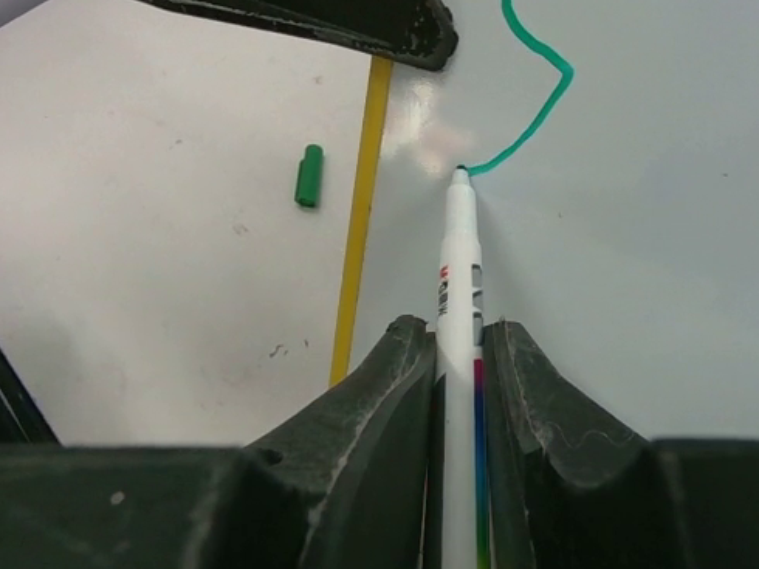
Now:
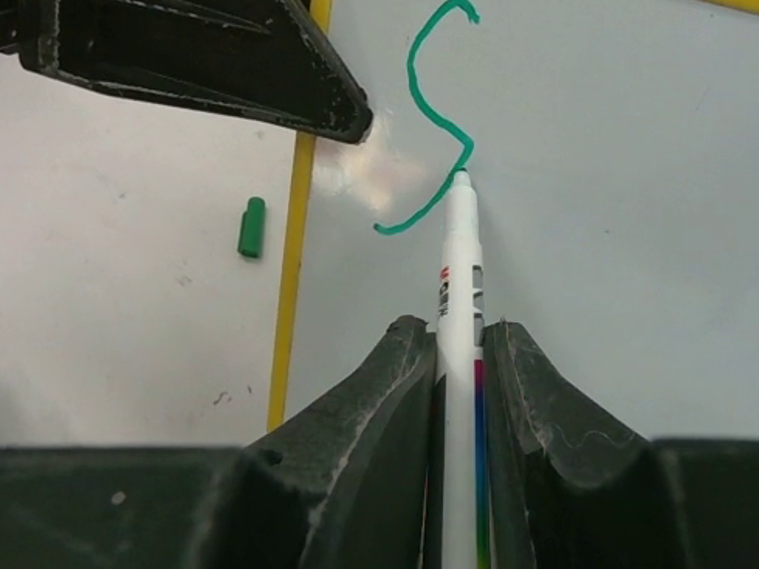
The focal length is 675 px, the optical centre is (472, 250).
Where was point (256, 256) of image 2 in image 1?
[313, 206]
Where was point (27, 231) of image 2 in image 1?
[85, 176]
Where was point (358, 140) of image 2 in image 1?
[441, 67]
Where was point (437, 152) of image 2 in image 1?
[530, 82]
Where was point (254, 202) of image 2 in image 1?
[312, 150]
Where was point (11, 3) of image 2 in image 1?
out of view
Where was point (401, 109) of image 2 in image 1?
[491, 31]
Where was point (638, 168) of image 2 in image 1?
out of view
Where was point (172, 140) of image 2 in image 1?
[229, 85]
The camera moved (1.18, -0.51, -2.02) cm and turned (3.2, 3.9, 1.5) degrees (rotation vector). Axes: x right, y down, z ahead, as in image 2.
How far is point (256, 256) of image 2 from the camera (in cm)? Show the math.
In image 1: (313, 206)
Lens distortion: small
With the camera's turn undone = (313, 206) rotated by (-3.2, -3.9, -1.5) degrees = (263, 248)
Parallax in y = 248 - 256 = -8 px, too small to triangulate
Depth by eye ~ 40.8 cm
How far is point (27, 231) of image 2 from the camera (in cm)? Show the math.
In image 1: (85, 176)
Lens distortion: small
With the camera's turn undone = (85, 176) rotated by (-3.2, -3.9, -1.5) degrees = (22, 223)
Parallax in y = 223 - 231 = -8 px, too small to triangulate
Depth by eye ~ 42.2 cm
